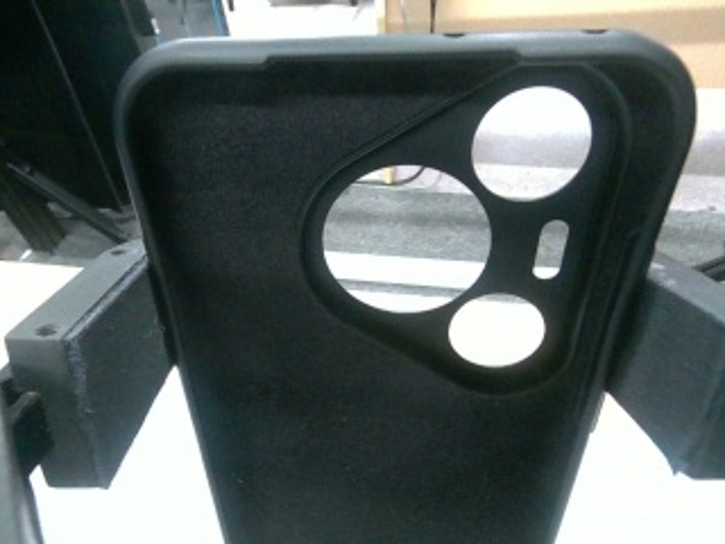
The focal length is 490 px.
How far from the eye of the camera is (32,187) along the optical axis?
1281mm

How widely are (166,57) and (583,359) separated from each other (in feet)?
0.275

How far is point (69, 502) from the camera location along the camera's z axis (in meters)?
0.267

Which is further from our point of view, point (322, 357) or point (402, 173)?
point (402, 173)

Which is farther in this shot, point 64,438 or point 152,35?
point 152,35

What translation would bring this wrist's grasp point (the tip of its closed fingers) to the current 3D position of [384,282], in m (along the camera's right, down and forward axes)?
(0.049, 0.020, 1.142)

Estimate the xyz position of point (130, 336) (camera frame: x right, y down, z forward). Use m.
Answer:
(-0.038, 0.010, 0.078)

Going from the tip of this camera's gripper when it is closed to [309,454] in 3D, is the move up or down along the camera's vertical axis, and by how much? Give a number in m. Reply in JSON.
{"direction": "down", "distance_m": 0.031}

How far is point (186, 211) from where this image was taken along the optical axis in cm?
7.9

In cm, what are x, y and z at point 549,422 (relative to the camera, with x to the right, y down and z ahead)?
(3.5, 2.8, 9.4)

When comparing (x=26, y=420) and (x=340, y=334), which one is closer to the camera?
(x=26, y=420)

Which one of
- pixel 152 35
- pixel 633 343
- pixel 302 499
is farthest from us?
pixel 152 35

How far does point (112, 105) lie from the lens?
1202 millimetres

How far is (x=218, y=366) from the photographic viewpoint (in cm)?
9.2

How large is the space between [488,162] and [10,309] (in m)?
1.429

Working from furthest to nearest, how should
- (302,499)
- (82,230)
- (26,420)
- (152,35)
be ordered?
(82,230)
(152,35)
(302,499)
(26,420)

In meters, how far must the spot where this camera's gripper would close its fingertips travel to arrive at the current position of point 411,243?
1.252

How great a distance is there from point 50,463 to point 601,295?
90 millimetres

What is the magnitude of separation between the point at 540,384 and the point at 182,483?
24.2cm

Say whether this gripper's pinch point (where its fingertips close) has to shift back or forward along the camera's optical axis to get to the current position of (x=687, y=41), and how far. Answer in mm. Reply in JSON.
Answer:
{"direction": "forward", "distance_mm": 973}

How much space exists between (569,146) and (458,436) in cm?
170.5

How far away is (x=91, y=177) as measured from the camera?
4.305ft

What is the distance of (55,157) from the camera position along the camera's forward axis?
1.270 meters

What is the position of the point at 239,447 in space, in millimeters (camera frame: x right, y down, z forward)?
(-26, 36, 100)

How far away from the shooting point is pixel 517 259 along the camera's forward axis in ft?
0.270

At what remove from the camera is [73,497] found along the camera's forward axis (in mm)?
268
